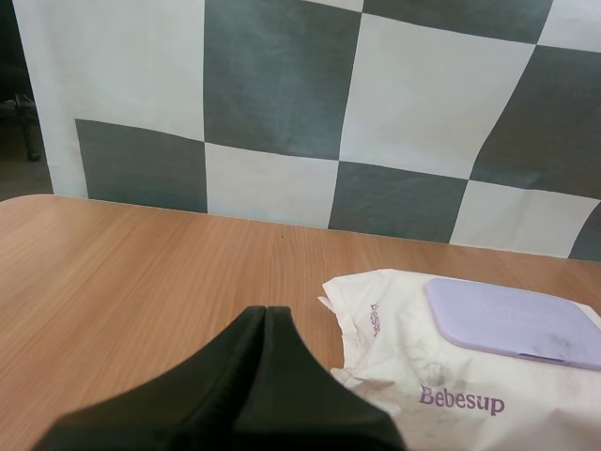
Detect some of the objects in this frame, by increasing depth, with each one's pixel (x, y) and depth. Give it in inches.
1. white wet wipes pack: [439, 394], 7.6 in
2. black and white checkered cloth: [464, 122], 15.1 in

